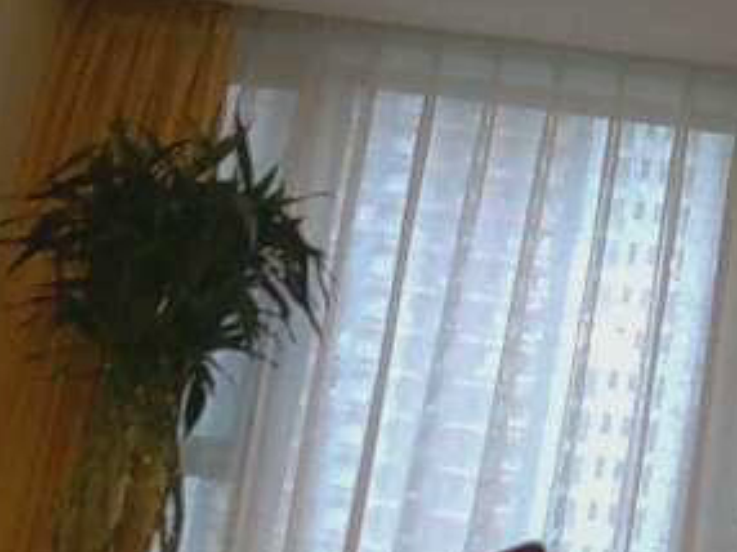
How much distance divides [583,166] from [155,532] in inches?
61.58

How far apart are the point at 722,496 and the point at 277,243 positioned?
139.7cm

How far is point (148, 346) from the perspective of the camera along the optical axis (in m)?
2.25

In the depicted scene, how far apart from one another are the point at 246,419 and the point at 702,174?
151.1 cm

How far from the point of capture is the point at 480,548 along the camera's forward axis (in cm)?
276.3

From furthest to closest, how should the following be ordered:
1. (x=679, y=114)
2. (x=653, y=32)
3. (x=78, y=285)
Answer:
(x=679, y=114) → (x=653, y=32) → (x=78, y=285)

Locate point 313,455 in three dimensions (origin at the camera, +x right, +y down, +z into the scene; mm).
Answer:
(-159, 522, 2932)

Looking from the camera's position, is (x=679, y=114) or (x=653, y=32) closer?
(x=653, y=32)

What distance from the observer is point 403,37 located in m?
3.13

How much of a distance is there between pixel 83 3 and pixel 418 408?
5.073ft

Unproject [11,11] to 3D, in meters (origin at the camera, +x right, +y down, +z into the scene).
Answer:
(-0.955, -0.705, 2.905)

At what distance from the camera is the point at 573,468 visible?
2778 millimetres

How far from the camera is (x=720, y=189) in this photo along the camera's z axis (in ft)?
9.40

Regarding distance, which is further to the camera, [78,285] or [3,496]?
[3,496]

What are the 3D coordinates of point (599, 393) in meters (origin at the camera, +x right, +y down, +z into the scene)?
(0.654, 0.332, 2.808)

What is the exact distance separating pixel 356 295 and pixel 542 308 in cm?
54.6

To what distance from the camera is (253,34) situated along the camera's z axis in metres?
3.23

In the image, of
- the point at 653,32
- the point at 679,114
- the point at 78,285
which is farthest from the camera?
the point at 679,114

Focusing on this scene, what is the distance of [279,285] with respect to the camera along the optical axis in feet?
8.56

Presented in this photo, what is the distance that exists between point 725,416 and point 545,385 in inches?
20.21

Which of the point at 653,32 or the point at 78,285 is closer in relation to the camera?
the point at 78,285

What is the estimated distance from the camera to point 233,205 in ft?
7.17

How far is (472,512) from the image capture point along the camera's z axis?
280.5 centimetres
